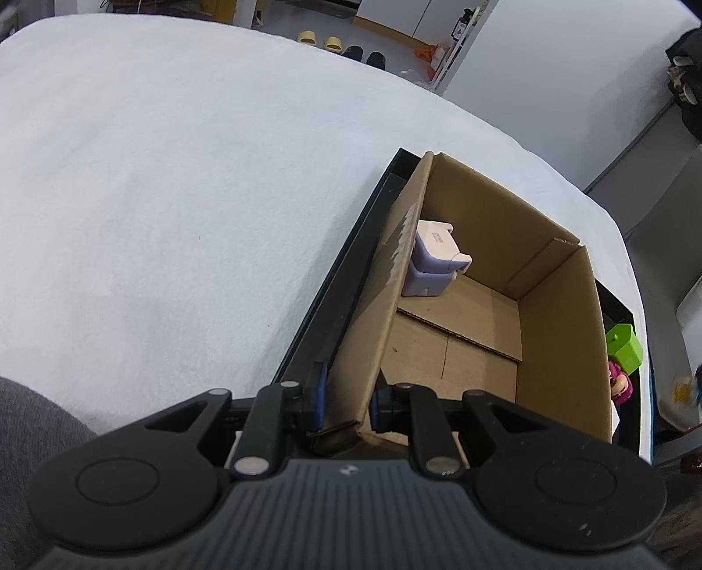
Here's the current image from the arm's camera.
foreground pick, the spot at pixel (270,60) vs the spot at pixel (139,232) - The spot at pixel (139,232).
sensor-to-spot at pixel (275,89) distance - 34.9 centimeters.
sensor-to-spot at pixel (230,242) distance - 22.2 centimeters.
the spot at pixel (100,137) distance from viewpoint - 23.5 centimeters.
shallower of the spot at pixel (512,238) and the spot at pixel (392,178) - The spot at pixel (512,238).
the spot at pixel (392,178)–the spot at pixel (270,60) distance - 29.2 centimeters.
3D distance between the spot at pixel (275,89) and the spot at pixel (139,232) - 26.5 centimeters.
